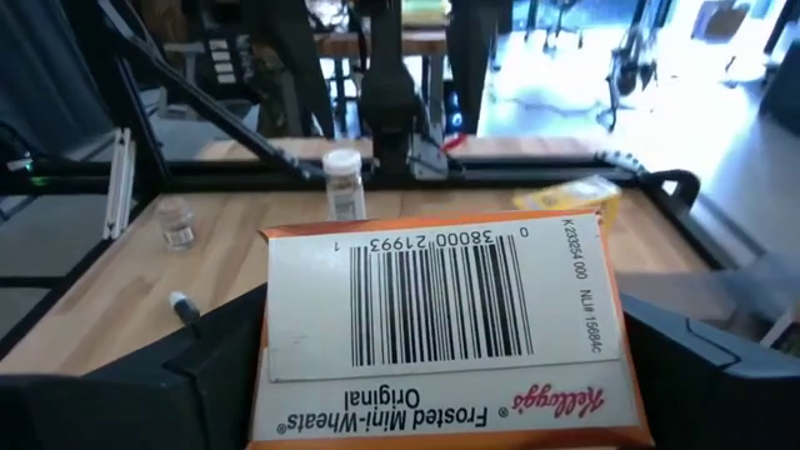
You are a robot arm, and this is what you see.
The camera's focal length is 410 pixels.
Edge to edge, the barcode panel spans 20mm.
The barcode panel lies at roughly 73mm from the camera.
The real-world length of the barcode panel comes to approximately 31mm.
